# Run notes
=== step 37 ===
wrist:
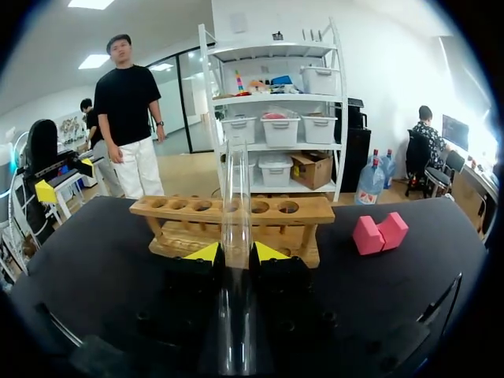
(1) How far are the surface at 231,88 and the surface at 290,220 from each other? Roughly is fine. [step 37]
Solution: About 179 cm
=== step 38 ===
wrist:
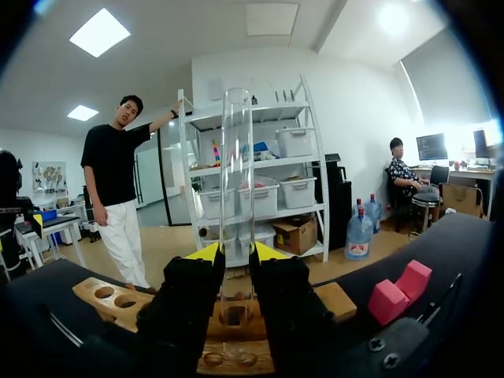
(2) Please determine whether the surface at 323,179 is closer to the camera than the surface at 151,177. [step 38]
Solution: Yes
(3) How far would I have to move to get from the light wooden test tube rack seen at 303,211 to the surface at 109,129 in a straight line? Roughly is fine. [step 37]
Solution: About 122 cm
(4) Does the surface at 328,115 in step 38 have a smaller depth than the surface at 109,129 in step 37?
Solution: No
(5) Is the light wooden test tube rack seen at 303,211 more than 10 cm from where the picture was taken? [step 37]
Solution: Yes
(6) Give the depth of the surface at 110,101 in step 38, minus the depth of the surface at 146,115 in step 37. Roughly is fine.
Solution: 121 cm
